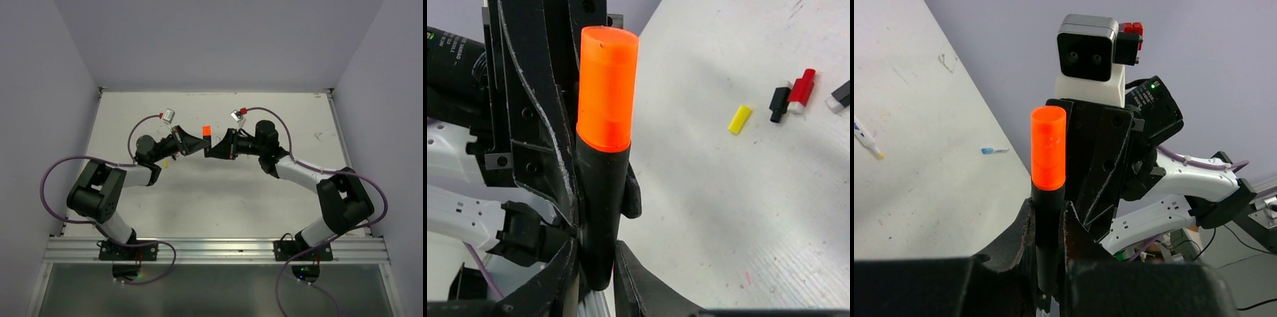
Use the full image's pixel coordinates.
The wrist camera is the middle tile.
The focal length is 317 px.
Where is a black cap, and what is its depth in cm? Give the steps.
Pixel: (779, 103)
Edge pixels: (775, 122), (782, 87)
Span in the image = sqrt((782 - 775)^2 + (122 - 87)^2) = 36 px
Actual span ≈ 3.4 cm
Depth = focal length * actual span / span in the image = 317 * 3.4 / 36 = 29.9 cm
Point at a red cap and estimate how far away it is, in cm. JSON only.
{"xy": [802, 89], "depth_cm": 28.6}
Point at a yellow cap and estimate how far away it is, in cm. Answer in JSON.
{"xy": [740, 119], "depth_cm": 34.1}
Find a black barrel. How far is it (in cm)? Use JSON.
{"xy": [601, 209], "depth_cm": 11.3}
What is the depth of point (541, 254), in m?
0.505
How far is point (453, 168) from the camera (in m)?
0.304
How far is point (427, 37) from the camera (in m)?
0.222
